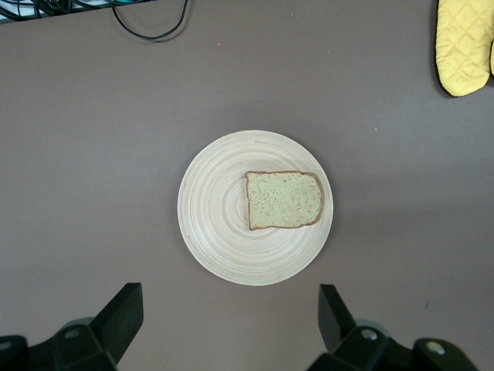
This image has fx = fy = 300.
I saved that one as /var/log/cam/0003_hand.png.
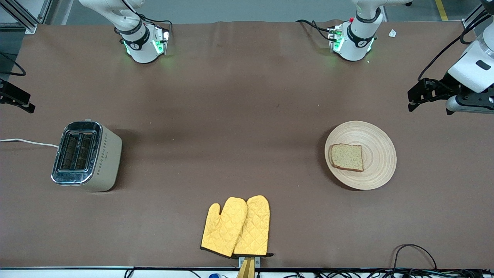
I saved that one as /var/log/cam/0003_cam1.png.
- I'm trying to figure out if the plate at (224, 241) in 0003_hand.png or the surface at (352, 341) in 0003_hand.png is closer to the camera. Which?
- the surface at (352, 341) in 0003_hand.png
